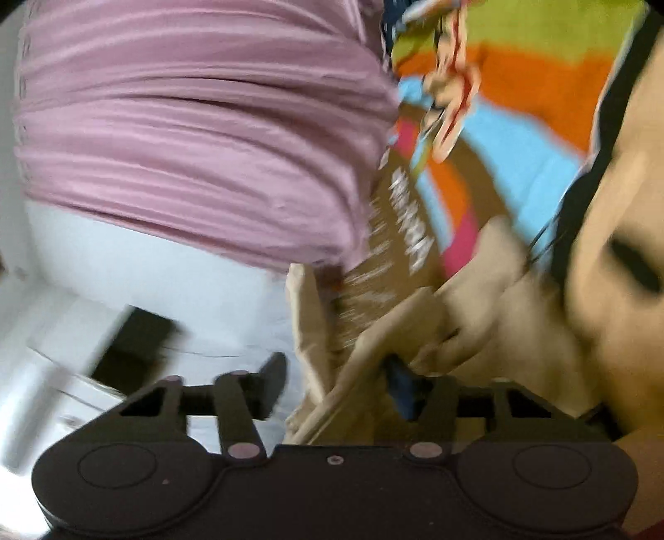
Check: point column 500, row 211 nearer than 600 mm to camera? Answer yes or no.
Yes.
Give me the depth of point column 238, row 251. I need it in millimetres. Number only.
1541
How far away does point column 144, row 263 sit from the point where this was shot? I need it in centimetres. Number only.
173.6
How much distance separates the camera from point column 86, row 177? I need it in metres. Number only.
1.220
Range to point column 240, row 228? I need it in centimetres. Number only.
139.6
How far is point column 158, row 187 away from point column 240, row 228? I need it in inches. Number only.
19.4
